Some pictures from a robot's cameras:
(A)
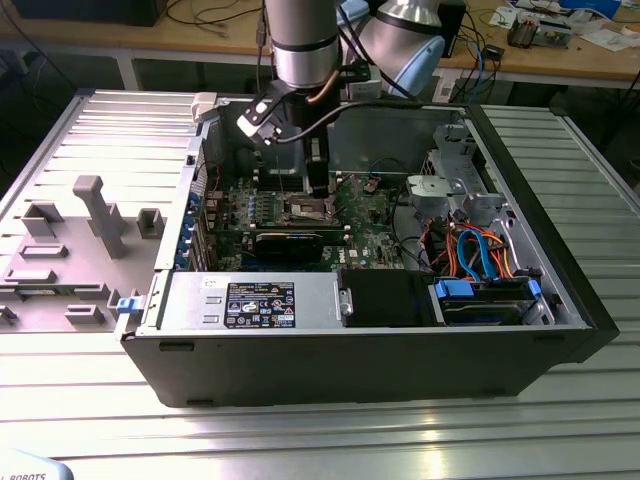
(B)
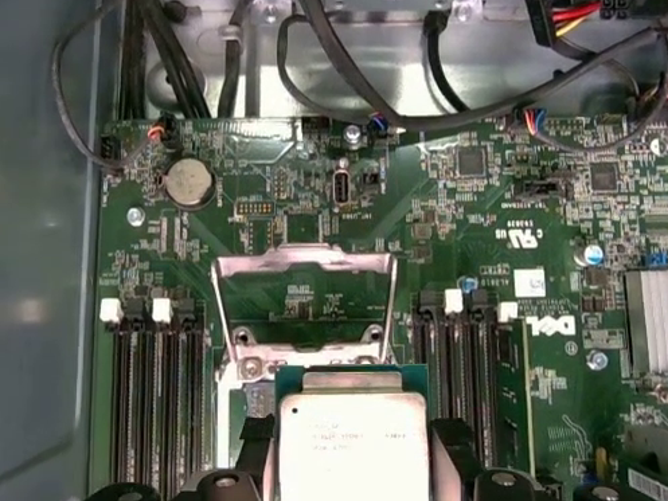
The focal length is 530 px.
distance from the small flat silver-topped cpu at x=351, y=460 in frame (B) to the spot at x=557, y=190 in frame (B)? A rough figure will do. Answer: About 147 millimetres, straight-line.
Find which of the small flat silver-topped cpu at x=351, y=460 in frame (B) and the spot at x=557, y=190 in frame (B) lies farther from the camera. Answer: The spot at x=557, y=190 in frame (B) is farther.
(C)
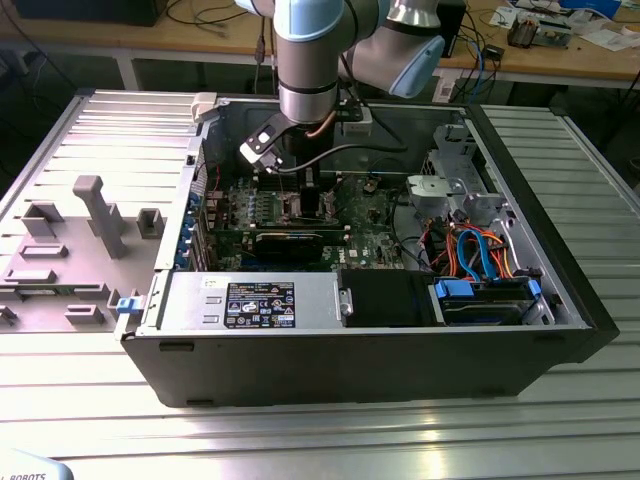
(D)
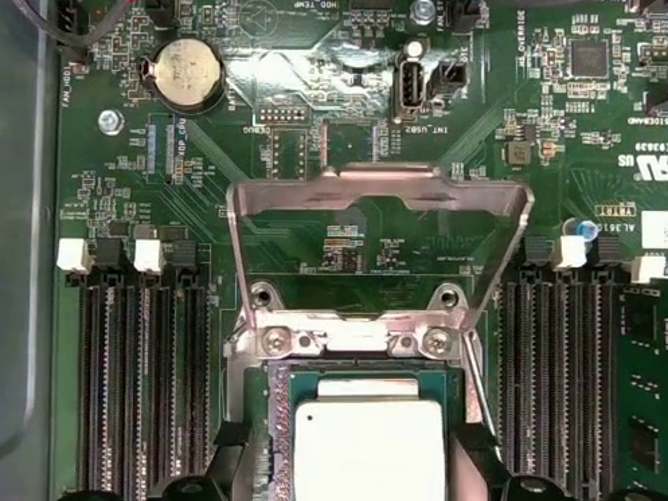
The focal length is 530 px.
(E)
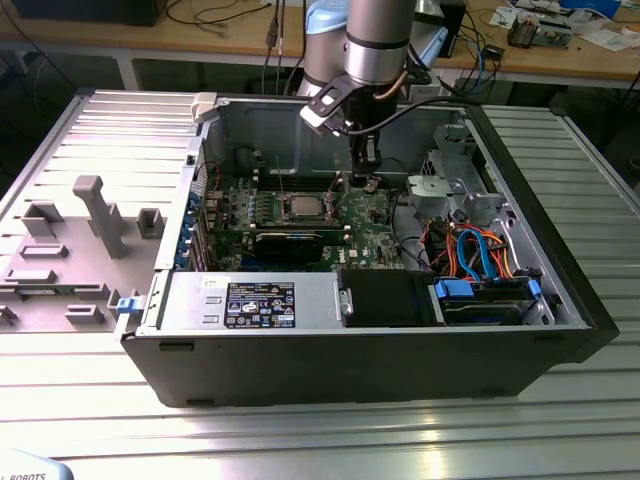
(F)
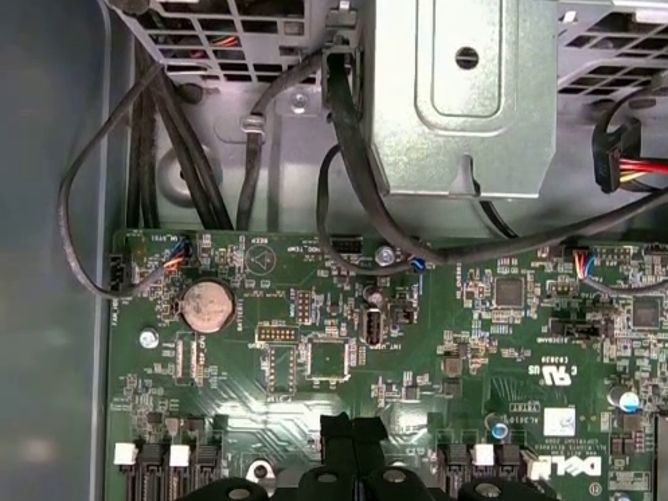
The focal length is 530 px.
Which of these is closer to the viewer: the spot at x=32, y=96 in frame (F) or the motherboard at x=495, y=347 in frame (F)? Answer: the spot at x=32, y=96 in frame (F)
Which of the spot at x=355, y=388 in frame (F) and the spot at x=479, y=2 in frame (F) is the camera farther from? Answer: The spot at x=355, y=388 in frame (F), it's more distant.
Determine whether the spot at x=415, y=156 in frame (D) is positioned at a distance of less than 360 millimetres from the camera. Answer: Yes
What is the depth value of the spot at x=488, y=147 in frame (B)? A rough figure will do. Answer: Depth: 235 millimetres.
